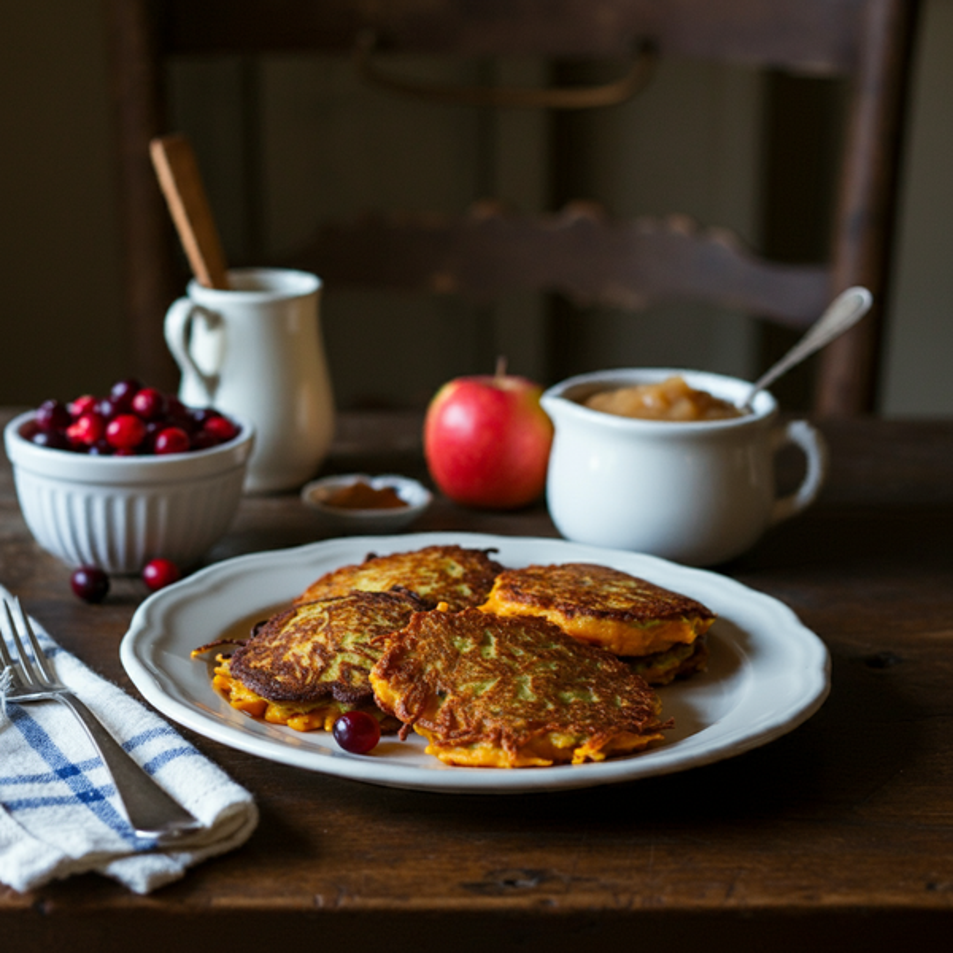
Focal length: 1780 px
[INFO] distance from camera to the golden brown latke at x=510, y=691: 25.5 in
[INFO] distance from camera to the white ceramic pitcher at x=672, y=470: 32.1 in
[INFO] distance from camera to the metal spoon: 33.2 in
